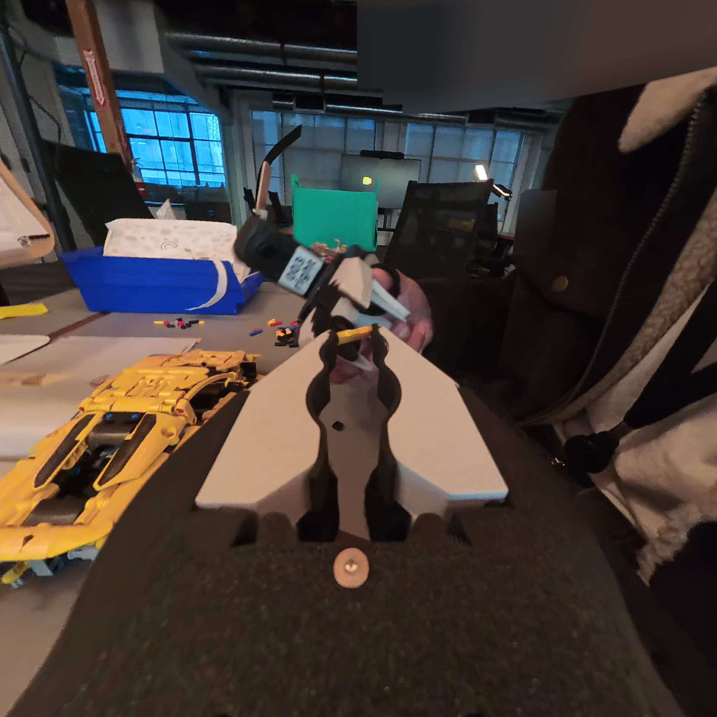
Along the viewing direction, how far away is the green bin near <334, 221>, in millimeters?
1401
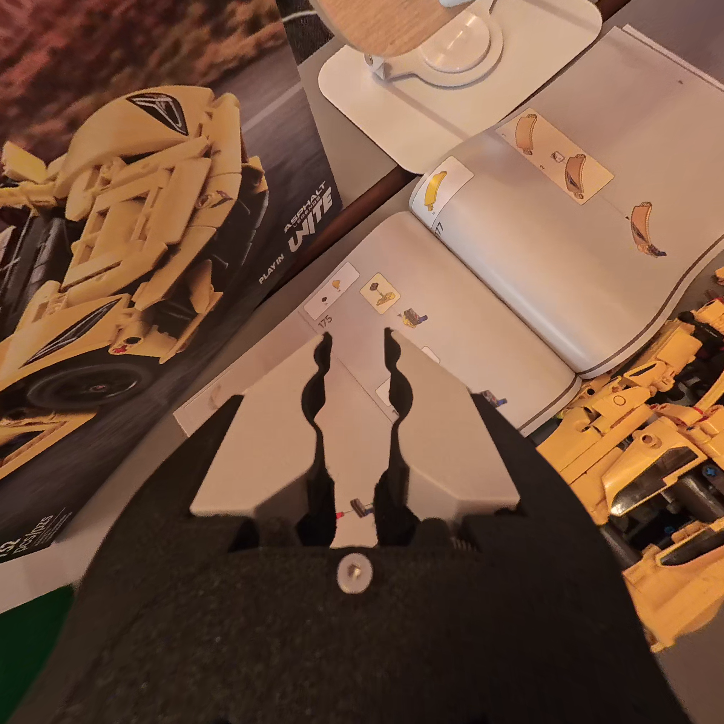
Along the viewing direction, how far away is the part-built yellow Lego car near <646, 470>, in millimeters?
163
